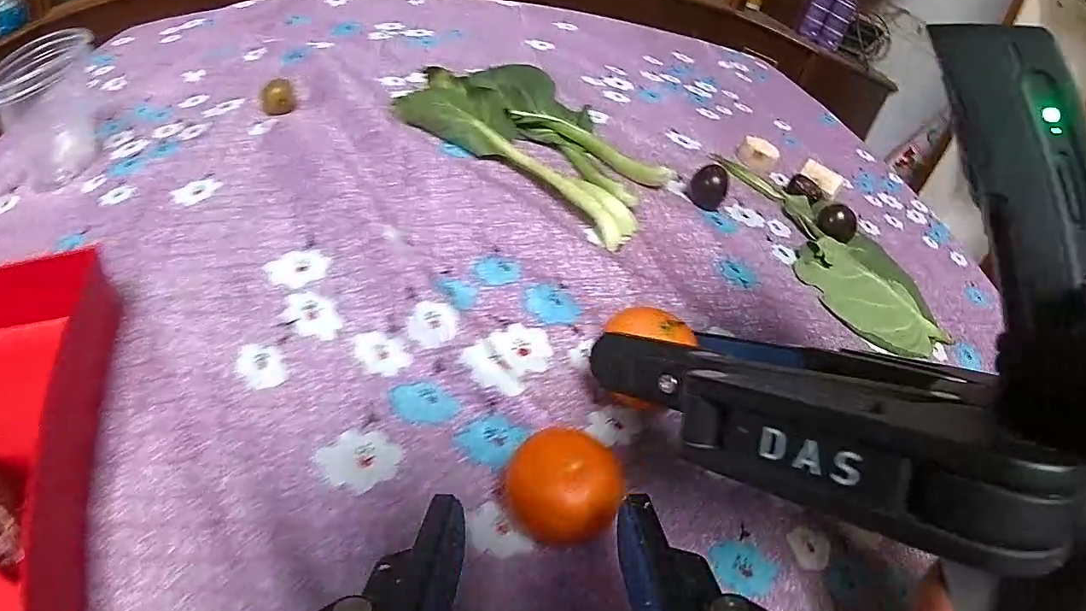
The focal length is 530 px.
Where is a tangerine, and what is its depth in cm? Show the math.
Pixel: (565, 484)
Edge pixels: (531, 536), (594, 438)
Apparent size = sqrt((594 - 531)**2 + (536 - 438)**2) = 117 px
Real size ~ 3.3 cm
Distance = focal length * real size / apparent size = 530 * 3.3 / 117 = 14.9 cm
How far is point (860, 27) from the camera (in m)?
1.12
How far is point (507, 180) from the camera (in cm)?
26.1
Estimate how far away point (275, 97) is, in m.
0.27
